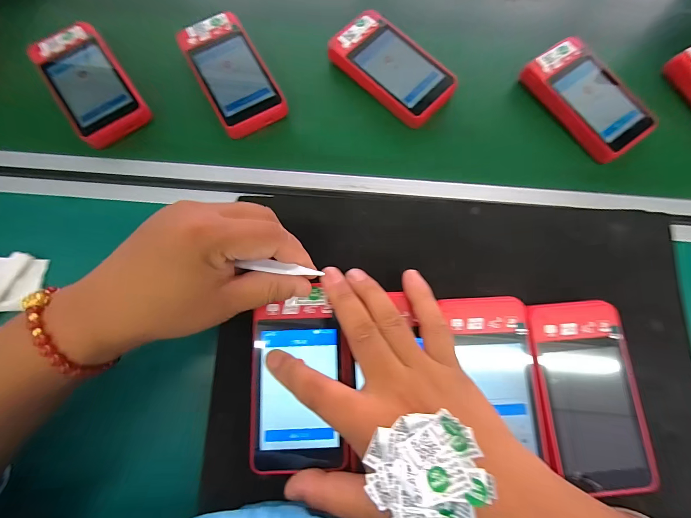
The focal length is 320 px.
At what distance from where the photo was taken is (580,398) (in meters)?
0.221

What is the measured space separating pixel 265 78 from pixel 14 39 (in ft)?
1.003

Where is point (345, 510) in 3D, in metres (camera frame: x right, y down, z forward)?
(0.000, 0.145, 0.182)

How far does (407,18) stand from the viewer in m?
1.667

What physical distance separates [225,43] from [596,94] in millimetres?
356

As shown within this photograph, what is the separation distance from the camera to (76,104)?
28.8 centimetres

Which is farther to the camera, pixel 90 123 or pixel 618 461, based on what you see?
pixel 90 123

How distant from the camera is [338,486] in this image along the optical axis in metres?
0.186

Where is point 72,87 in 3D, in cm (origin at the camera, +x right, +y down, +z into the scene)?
(-25.1, -15.8, 29.1)

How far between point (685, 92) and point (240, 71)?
0.433 metres

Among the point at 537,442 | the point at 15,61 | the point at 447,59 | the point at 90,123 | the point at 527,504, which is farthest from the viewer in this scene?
the point at 447,59

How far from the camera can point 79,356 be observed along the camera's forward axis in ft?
0.537

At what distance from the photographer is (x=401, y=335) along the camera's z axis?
0.194 meters

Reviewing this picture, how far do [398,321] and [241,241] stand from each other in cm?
10.6

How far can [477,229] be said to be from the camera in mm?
252

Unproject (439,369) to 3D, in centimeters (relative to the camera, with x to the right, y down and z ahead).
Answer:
(5.5, 6.5, 18.6)

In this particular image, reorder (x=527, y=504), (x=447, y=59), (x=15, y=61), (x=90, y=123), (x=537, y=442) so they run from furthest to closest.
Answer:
1. (x=447, y=59)
2. (x=15, y=61)
3. (x=90, y=123)
4. (x=537, y=442)
5. (x=527, y=504)

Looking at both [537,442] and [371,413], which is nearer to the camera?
[371,413]

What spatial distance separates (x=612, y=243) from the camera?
252 mm

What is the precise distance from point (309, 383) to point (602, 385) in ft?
0.660

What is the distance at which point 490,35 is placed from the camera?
5.312ft

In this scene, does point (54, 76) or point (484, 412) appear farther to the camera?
point (54, 76)

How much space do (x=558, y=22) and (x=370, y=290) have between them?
198.0cm
